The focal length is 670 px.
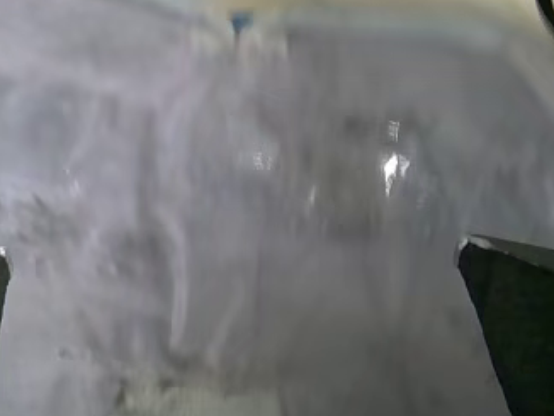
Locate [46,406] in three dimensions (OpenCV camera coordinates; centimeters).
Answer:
(-3.4, 3.0, 9.6)

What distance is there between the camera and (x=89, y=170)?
0.461ft

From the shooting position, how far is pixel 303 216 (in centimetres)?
15.0

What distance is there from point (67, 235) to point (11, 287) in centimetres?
1.7

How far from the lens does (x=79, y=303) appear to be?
0.11 meters

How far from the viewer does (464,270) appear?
0.11m

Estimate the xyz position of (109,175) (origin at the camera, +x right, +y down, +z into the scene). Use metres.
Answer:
(-0.036, -0.007, 0.141)

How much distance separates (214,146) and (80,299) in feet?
0.20

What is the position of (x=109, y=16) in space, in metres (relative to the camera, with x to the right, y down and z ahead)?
(-0.053, -0.061, 0.205)

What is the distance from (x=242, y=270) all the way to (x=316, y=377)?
1.01 inches

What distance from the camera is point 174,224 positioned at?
0.440 feet

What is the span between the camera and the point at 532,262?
8.9cm

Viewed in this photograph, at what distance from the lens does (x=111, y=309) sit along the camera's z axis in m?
0.12

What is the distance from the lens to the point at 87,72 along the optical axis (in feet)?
0.57

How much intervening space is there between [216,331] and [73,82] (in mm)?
85

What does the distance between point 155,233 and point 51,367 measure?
37 mm

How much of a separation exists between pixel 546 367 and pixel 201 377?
0.05 metres

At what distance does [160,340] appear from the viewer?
112 millimetres
